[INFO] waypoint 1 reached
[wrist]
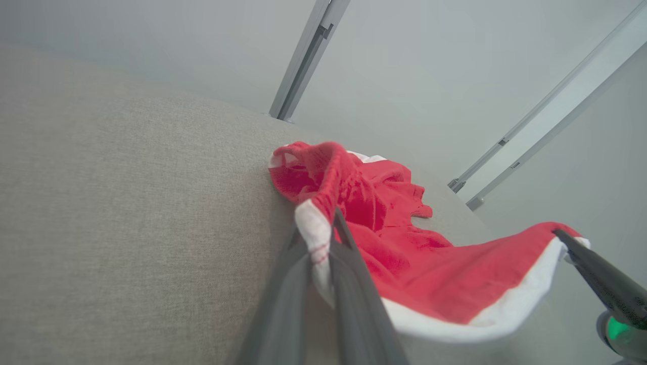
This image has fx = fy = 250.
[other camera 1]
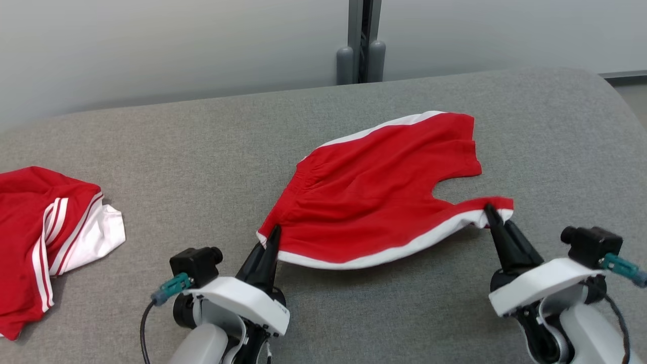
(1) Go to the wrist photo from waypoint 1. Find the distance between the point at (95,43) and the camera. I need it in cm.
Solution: 42.6 cm
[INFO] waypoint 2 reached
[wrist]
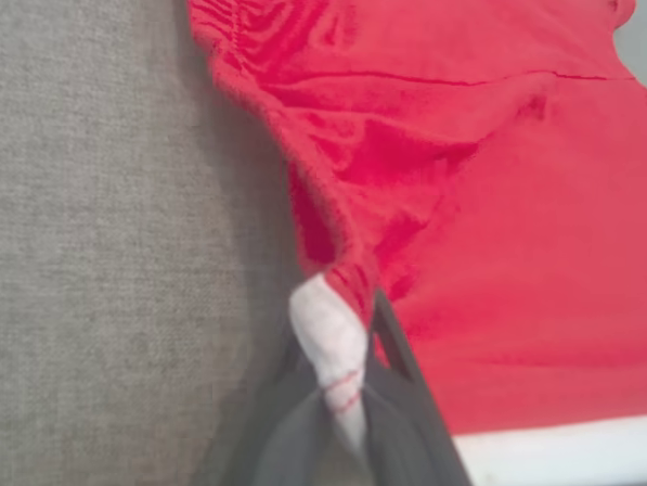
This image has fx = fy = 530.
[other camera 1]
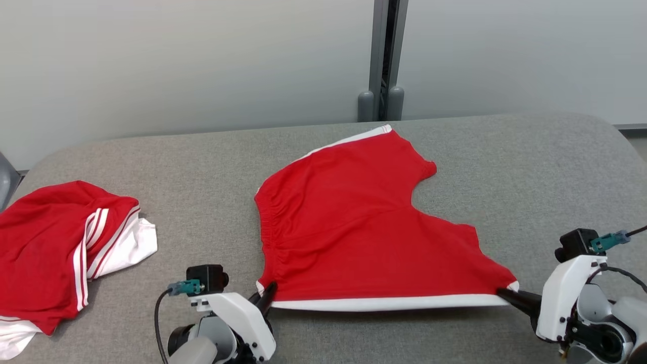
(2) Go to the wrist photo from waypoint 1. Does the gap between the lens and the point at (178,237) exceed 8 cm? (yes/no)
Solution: yes
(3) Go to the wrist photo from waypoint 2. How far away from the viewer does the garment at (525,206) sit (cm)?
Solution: 18.5 cm
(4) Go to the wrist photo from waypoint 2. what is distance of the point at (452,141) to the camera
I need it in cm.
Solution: 16.9 cm
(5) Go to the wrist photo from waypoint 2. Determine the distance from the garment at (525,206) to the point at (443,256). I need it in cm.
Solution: 4.8 cm
